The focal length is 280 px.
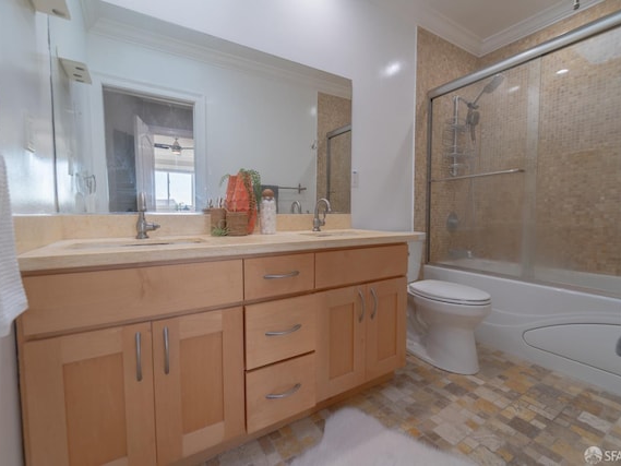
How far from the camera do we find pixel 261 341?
1042 millimetres

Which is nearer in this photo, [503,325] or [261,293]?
[261,293]

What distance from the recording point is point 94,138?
1218 mm

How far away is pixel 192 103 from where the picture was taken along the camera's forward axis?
1.38m

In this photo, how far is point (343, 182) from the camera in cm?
187

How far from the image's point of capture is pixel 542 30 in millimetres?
2256

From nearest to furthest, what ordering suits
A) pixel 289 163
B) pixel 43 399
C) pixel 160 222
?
pixel 43 399 < pixel 160 222 < pixel 289 163

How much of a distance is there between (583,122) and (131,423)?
2.99m

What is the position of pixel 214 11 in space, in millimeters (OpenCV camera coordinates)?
(-471, -1085, 1380)

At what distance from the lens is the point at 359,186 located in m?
1.95

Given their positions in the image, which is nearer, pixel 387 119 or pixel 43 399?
pixel 43 399

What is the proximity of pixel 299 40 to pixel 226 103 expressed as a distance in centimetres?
61

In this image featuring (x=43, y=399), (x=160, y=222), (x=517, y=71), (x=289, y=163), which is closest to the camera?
(x=43, y=399)

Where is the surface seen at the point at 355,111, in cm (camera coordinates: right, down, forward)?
(30, -81, 189)

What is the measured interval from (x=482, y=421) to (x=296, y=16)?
2.28 metres

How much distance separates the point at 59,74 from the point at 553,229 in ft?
9.96

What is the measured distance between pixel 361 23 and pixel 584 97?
1.60 meters

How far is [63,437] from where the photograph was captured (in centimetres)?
77

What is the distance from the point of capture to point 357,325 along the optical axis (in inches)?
51.7

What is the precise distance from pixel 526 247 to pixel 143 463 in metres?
2.51

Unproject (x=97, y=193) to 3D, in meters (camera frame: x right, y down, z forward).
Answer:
(-0.93, -0.17, 1.22)

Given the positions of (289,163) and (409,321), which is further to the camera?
(409,321)

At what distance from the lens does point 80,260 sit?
0.75m
